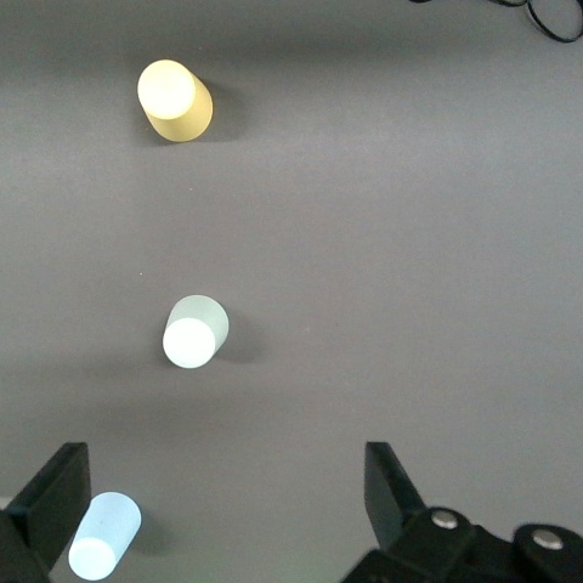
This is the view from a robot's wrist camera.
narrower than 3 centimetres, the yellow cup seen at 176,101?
No.
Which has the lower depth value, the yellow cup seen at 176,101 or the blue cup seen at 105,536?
The yellow cup.
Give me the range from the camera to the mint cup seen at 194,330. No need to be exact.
About 50 centimetres.
